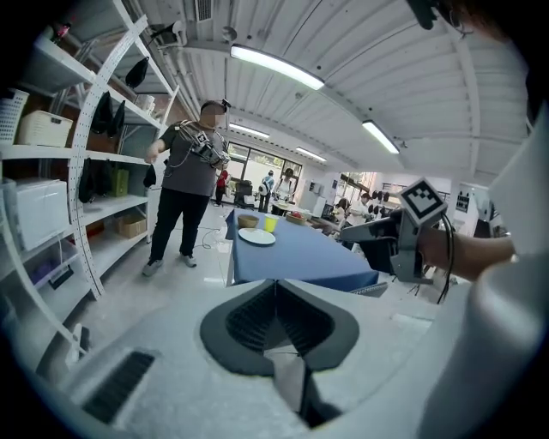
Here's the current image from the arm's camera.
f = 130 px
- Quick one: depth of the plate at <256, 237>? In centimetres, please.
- Measured from the camera, the plate at <256, 237> is 51.1 centimetres away.
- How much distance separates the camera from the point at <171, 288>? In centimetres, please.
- The distance from the camera to the point at <171, 288> is 87.1 centimetres.
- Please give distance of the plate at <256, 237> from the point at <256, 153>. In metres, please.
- The plate at <256, 237> and the point at <256, 153> are 5.205 metres apart.
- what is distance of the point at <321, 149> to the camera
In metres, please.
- The range from the camera to the point at <321, 149> is 3.706 metres.
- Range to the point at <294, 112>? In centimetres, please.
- The point at <294, 112> has a depth from the camera of 245.3 centimetres.
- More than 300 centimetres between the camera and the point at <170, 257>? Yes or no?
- No
